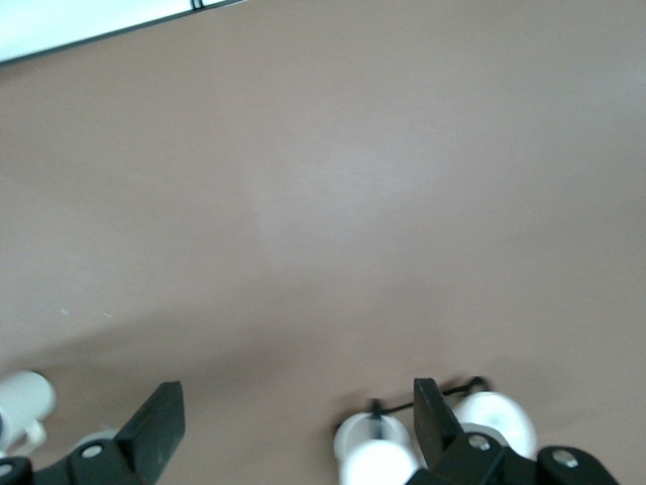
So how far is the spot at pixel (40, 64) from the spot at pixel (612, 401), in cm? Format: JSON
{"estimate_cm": 102.3}
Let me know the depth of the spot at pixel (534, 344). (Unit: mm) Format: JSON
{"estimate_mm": 620}
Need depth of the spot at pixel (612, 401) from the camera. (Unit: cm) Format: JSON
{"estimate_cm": 63.2}
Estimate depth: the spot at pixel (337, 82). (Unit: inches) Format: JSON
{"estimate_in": 22.9}
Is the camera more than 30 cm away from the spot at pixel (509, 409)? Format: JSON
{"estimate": true}
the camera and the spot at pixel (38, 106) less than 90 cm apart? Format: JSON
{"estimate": true}
